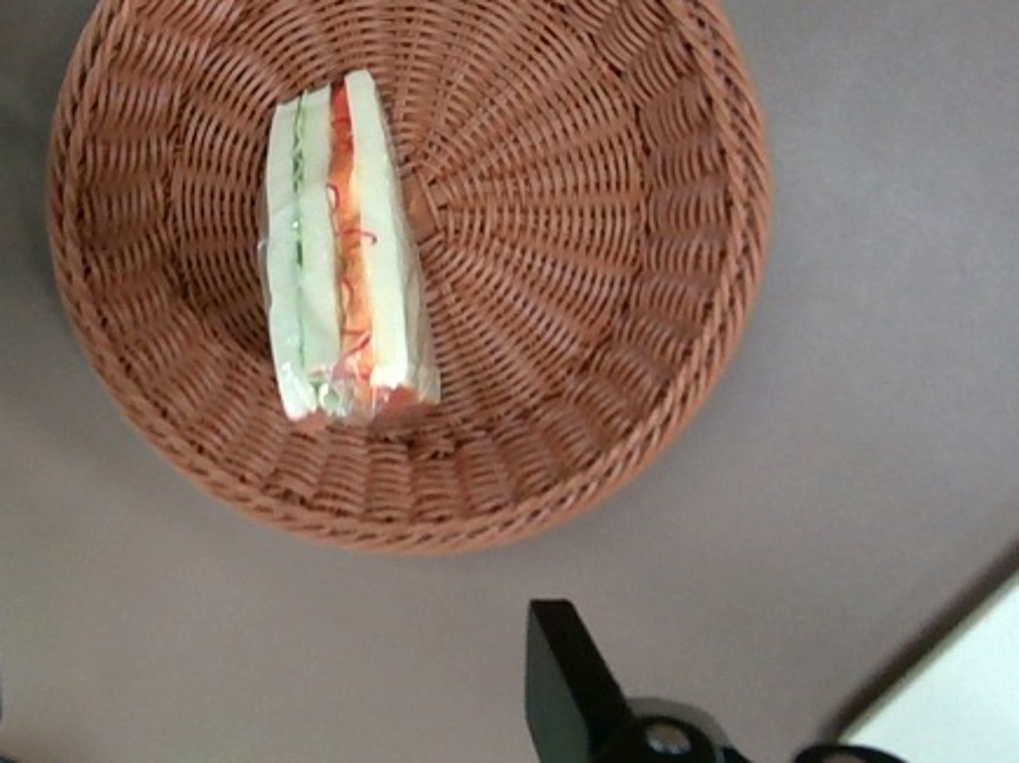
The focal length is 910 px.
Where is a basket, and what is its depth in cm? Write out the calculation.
Position in the image: (551, 59)
Endpoints: (50, 193), (769, 193)
Apparent size = 769 − 50 = 719 px
Physical size ≈ 29.0 cm
Depth = focal length × physical size ÷ apparent size = 910 × 29.0 ÷ 719 = 36.7 cm
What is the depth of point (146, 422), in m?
0.402
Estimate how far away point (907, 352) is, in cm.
41.3
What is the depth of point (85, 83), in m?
0.366
